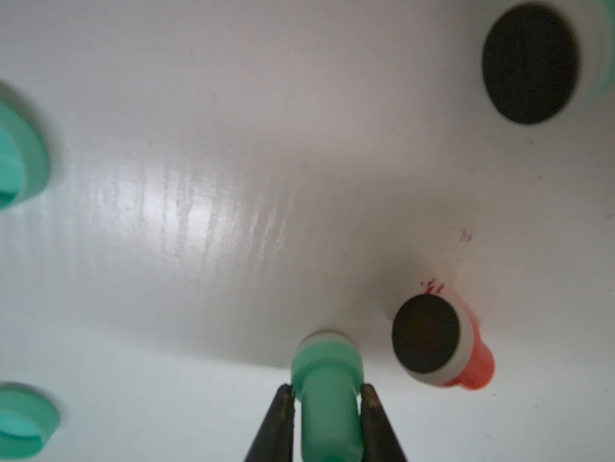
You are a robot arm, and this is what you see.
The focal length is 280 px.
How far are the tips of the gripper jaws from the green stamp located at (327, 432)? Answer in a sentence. The green stamp located at (327, 432) is located 2.1 cm from the end effector's fingertips.
